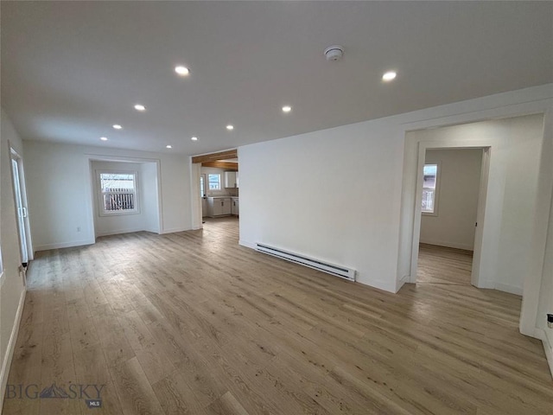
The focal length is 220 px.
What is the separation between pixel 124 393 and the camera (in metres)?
1.59

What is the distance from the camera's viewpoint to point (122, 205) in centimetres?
703

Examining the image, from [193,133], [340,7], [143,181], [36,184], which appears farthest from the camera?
[143,181]

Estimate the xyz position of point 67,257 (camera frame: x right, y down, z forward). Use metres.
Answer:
(-4.37, 1.04, 4.59)

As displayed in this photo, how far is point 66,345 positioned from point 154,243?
3945 mm

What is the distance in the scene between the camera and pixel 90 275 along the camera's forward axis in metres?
3.67

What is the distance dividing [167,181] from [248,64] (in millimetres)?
6039

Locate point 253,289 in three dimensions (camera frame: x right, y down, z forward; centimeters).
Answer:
(-33, 119, 320)

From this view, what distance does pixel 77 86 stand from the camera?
2.12 meters

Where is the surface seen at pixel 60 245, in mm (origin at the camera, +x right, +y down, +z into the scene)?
(-5181, 920, 5250)

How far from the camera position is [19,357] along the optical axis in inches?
75.2

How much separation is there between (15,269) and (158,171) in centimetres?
453

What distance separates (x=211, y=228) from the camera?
25.2ft

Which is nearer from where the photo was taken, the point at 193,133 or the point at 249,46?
the point at 249,46

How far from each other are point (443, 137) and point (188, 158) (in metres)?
6.76

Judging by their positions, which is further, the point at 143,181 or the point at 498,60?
the point at 143,181

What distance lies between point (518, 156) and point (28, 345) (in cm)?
602

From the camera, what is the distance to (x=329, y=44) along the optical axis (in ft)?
4.89

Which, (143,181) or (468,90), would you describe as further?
(143,181)

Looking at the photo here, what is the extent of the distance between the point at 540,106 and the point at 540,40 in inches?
40.5

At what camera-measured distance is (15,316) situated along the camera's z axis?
2.29m

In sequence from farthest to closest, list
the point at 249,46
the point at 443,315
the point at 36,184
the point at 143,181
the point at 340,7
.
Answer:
the point at 143,181, the point at 36,184, the point at 443,315, the point at 249,46, the point at 340,7

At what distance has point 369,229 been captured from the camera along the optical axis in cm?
330
